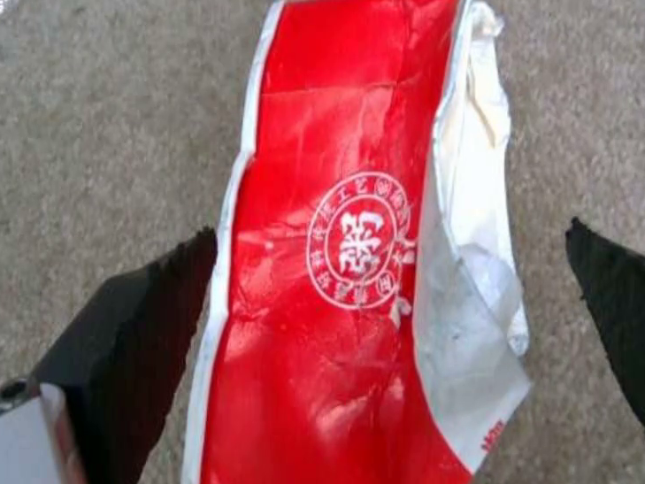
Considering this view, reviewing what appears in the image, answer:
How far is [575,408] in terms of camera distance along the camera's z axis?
13.9 centimetres

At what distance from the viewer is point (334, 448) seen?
139 mm

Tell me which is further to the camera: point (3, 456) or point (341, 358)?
point (341, 358)

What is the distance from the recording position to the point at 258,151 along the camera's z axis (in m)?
0.180

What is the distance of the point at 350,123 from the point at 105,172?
113 mm

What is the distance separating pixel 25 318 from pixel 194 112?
0.094 metres

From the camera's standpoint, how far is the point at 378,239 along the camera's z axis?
156 mm

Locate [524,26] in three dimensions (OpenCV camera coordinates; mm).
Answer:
(96, -77, 198)

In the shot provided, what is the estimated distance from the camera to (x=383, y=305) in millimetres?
148

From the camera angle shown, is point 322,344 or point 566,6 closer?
point 322,344

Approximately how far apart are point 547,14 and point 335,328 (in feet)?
0.507

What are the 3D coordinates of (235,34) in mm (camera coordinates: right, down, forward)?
(-43, -78, 222)

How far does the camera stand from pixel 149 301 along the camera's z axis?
96 millimetres

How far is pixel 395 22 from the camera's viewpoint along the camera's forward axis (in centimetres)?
17.8

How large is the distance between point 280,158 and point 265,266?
0.116 ft

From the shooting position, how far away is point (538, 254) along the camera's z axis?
15.9 centimetres

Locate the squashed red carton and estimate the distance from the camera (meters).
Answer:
(335, 281), 0.157 meters
